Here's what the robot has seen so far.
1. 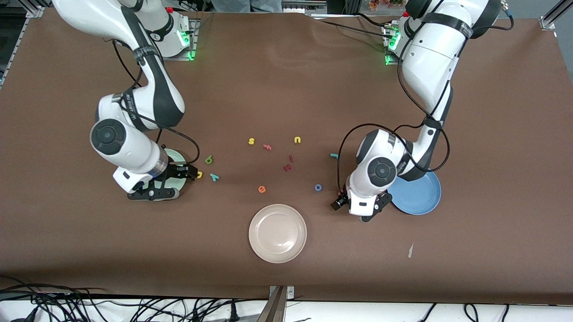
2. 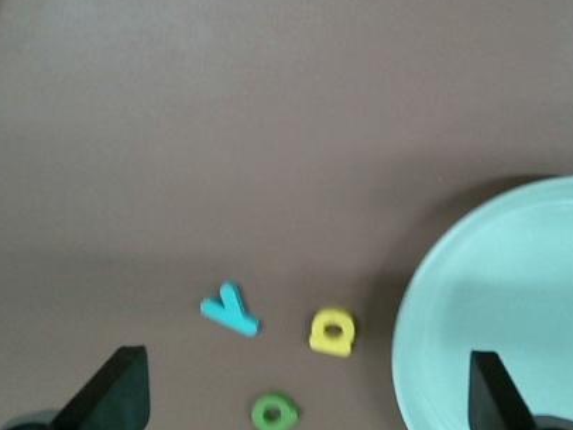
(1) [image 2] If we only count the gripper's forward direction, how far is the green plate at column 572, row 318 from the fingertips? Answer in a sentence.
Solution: The approach-axis offset between the TCP and the green plate at column 572, row 318 is 14.2 centimetres.
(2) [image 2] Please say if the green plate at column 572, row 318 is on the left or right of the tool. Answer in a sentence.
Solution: To reach the green plate at column 572, row 318, the hand has to go right.
